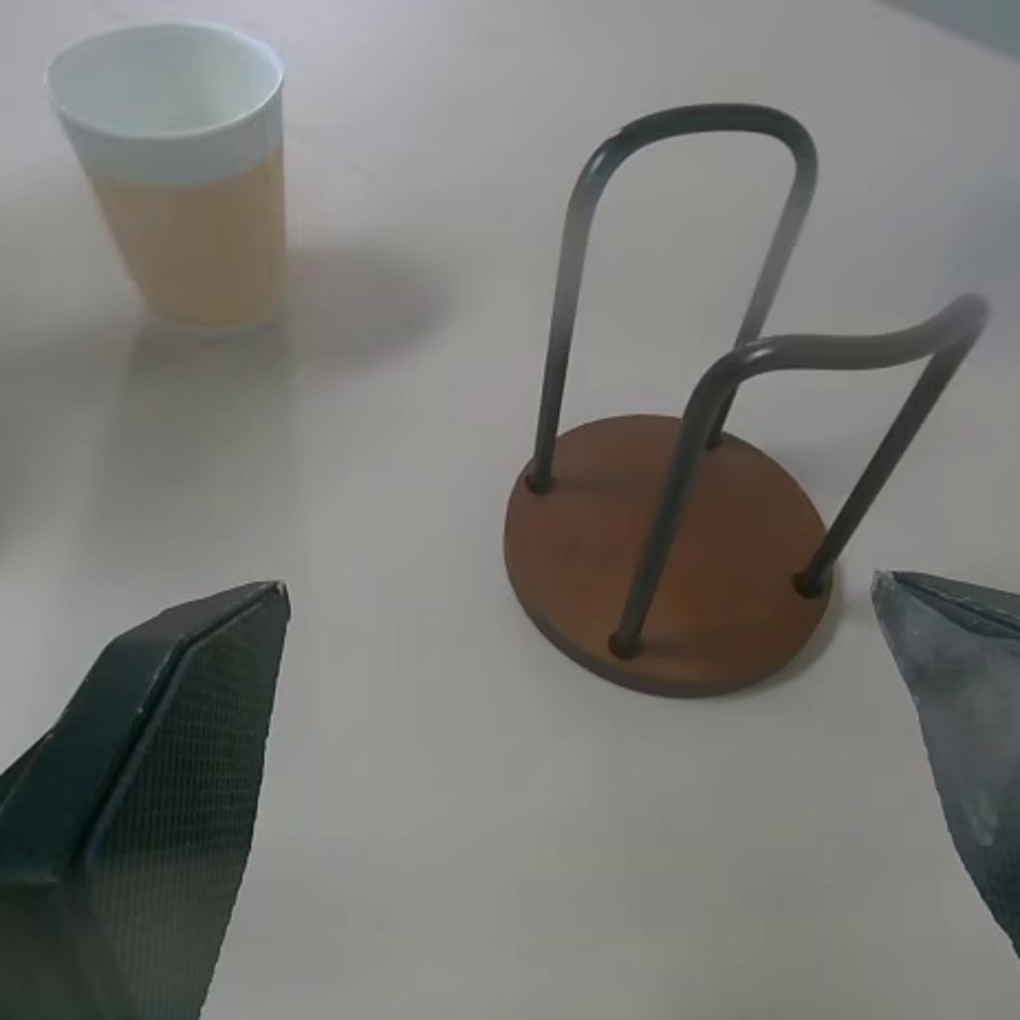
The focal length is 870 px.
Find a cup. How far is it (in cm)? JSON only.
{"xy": [166, 104], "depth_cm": 30.6}
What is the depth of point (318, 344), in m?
0.34
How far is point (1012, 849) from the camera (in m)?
0.08
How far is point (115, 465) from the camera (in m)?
0.29
